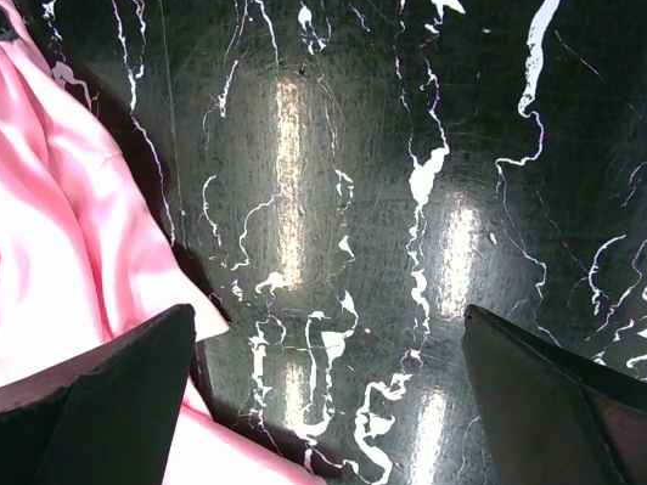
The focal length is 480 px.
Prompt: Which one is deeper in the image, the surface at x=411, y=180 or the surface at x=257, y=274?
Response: the surface at x=257, y=274

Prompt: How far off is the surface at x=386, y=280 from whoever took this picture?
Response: approximately 240 mm

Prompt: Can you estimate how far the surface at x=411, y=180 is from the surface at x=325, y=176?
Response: approximately 41 mm

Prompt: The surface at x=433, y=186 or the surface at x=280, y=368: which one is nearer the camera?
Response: the surface at x=433, y=186

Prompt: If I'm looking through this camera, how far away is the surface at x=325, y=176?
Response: approximately 226 mm

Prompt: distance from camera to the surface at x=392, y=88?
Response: approximately 201 mm

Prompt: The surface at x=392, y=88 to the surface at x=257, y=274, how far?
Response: approximately 121 mm

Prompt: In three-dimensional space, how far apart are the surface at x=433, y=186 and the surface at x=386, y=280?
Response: approximately 55 mm

